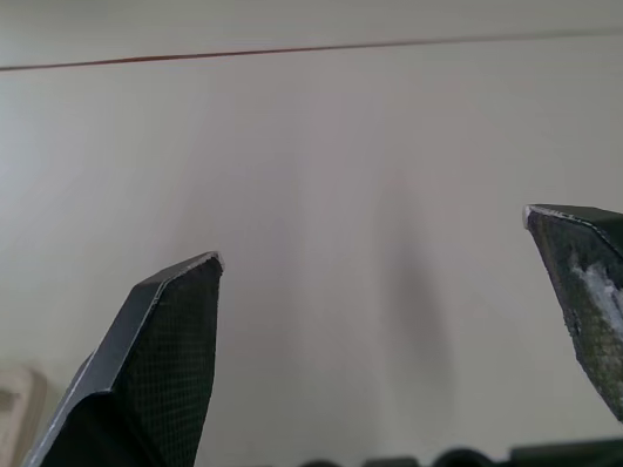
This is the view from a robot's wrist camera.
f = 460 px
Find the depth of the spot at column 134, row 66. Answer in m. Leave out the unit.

0.214

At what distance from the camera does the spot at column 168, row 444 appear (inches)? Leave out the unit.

2.7

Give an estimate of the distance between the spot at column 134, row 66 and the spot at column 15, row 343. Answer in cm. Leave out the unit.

13.4

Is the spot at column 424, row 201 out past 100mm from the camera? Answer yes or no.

Yes.

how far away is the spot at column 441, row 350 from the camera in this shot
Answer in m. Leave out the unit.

0.144

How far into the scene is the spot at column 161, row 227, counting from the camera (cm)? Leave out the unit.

16.8

